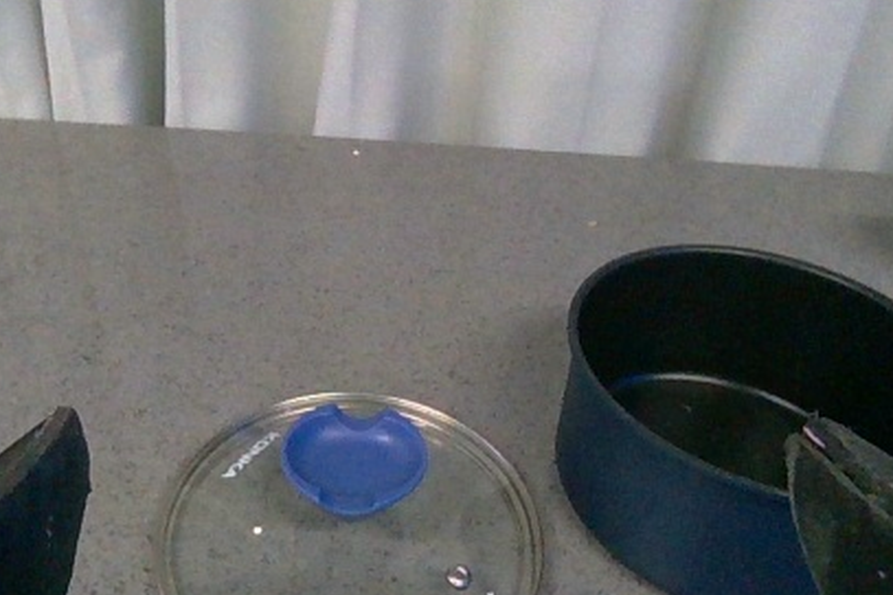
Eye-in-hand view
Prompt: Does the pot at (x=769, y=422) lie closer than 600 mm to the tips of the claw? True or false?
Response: True

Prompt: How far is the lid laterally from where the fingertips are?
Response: Left by 10 mm

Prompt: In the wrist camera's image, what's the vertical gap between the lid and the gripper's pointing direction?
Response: Down by 230 mm

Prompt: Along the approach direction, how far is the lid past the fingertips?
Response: 192 mm

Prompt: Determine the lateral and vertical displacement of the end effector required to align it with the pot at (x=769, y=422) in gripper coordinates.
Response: Right by 211 mm; down by 231 mm

